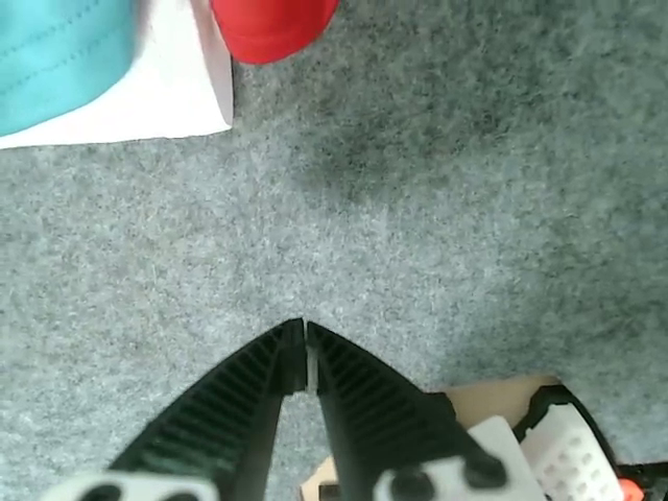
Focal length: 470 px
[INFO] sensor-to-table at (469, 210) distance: 16.5 centimeters
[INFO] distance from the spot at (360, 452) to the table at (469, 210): 10.6 centimeters
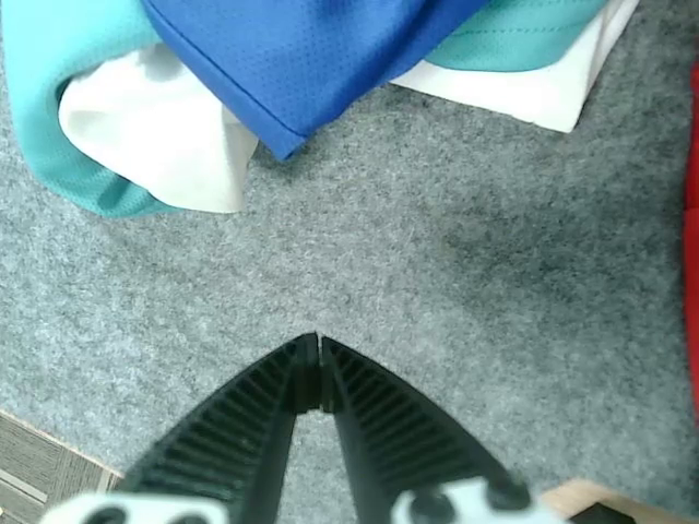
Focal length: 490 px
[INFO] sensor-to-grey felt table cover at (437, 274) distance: 17.9 centimeters
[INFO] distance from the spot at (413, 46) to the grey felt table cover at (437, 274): 8.5 centimeters
